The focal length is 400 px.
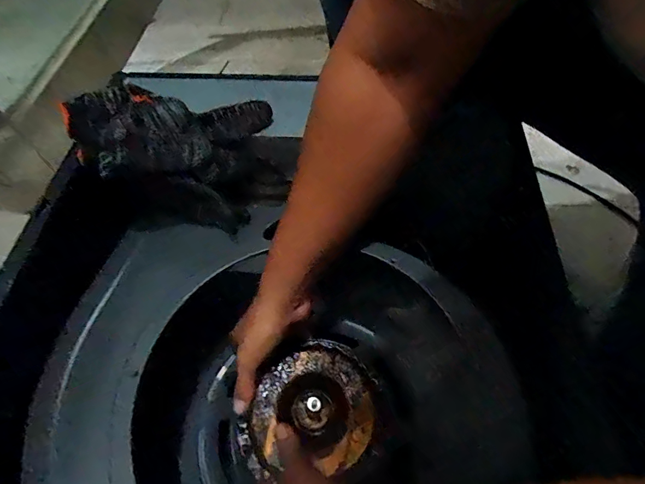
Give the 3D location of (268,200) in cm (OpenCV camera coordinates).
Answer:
(-5.4, -4.2, 40.3)

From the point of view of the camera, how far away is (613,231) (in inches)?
26.45

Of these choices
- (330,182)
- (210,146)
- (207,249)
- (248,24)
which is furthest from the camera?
(248,24)

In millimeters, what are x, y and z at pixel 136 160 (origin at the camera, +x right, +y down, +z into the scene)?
(-150, -65, 322)

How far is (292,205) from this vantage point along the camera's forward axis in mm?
324

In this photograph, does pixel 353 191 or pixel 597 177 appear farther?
pixel 597 177

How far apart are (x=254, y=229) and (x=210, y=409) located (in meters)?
0.221

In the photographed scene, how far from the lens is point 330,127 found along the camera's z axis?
290mm

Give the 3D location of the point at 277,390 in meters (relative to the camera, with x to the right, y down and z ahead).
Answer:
(-0.042, 0.140, 0.376)

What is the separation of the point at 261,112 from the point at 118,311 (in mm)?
215

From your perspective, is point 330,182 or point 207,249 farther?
point 207,249

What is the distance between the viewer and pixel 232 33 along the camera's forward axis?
1.390 metres

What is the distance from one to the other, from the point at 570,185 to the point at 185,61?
37.47 inches

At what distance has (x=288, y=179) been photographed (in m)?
0.381

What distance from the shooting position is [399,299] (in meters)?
0.500

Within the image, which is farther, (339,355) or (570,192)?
(570,192)

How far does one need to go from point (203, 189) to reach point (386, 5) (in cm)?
21.0

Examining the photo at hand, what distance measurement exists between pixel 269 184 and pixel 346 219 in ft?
0.319

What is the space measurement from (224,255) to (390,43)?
0.782 feet

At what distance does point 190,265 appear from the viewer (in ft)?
1.249

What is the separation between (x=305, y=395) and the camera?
1.241 feet

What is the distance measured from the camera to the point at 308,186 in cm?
31.3

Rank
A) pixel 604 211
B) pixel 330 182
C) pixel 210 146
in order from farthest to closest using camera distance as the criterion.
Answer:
pixel 604 211, pixel 210 146, pixel 330 182
